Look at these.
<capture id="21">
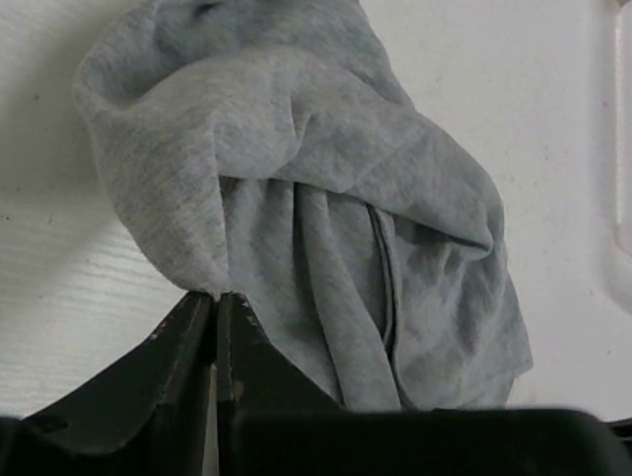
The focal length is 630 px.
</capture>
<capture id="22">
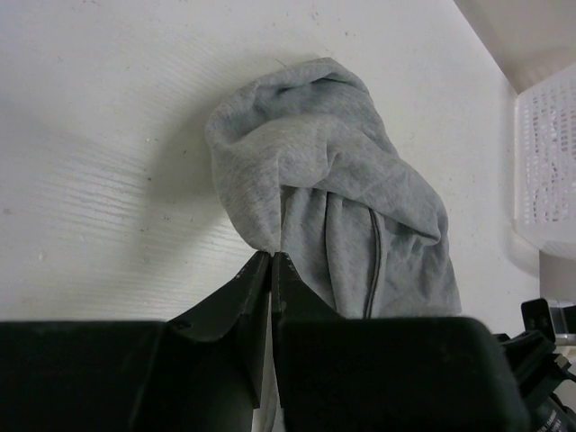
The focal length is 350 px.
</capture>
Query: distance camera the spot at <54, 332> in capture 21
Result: Roughly 20.4 cm
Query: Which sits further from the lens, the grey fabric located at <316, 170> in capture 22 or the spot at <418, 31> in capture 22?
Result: The spot at <418, 31> in capture 22
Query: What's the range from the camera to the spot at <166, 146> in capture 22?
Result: Roughly 20.9 cm
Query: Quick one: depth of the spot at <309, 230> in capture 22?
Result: Roughly 26.9 cm
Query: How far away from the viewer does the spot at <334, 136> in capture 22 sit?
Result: Roughly 24.9 cm
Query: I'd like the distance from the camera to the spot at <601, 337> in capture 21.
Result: Roughly 61.3 cm
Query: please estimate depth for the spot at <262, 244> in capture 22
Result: Roughly 15.7 cm
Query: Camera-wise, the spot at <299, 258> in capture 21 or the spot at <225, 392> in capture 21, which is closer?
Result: The spot at <225, 392> in capture 21
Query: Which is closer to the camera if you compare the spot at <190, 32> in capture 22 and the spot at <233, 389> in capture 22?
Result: The spot at <233, 389> in capture 22
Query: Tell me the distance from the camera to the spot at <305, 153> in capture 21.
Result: Roughly 25.7 cm
